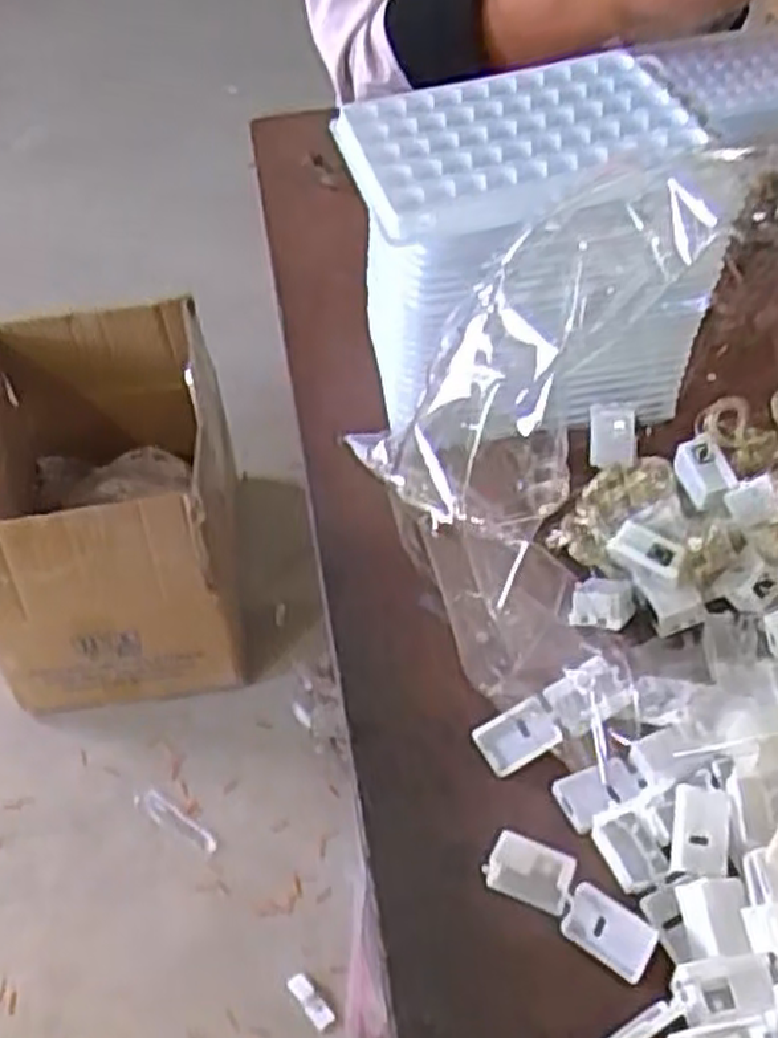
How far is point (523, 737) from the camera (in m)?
0.372
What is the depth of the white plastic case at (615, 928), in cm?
32.2
